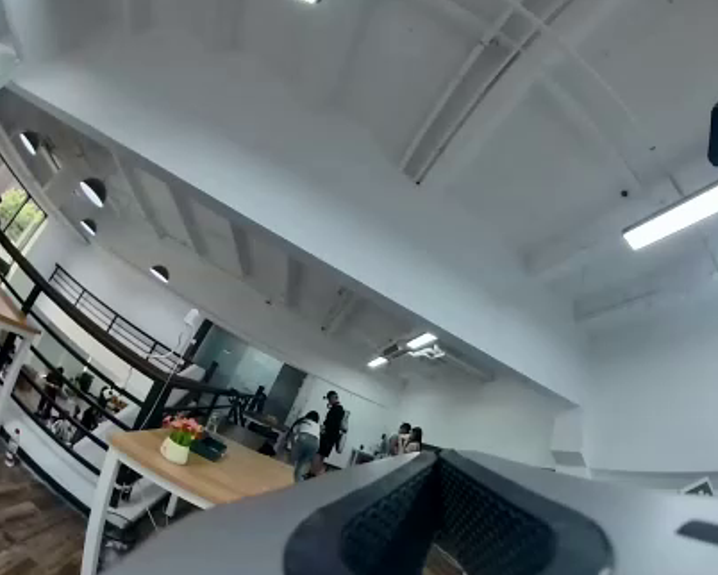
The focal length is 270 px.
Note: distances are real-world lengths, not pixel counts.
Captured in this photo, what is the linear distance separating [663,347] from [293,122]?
13.859 feet

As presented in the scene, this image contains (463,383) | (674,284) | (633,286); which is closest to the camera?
(674,284)

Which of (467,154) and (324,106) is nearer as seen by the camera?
(467,154)

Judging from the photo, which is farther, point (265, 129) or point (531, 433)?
point (531, 433)

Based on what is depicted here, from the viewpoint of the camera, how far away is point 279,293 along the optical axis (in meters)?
7.147

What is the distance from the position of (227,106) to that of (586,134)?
308.4cm

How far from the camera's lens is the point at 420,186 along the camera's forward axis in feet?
8.273

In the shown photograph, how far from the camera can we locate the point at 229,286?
7221mm

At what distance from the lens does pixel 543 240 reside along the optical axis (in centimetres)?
231.2

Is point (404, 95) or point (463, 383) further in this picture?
point (463, 383)

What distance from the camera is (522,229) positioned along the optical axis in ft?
7.781

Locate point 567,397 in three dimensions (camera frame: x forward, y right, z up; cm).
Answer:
(203.9, 205.2, -110.4)

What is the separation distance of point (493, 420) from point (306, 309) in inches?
199.90

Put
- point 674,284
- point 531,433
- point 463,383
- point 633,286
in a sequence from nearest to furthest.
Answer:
point 674,284 → point 633,286 → point 531,433 → point 463,383

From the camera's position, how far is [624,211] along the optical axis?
5.056 feet

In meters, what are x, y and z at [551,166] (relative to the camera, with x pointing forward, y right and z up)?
(1.774, 1.504, 1.054)

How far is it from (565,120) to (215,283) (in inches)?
309.87

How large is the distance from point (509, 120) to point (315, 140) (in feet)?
5.482

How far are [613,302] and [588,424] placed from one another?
1364mm

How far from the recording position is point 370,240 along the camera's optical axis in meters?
2.146

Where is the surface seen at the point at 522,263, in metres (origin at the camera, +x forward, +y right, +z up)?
(2.527, 1.716, 0.294)

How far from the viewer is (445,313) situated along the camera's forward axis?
80.92 inches

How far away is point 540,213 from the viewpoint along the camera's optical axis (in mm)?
2136
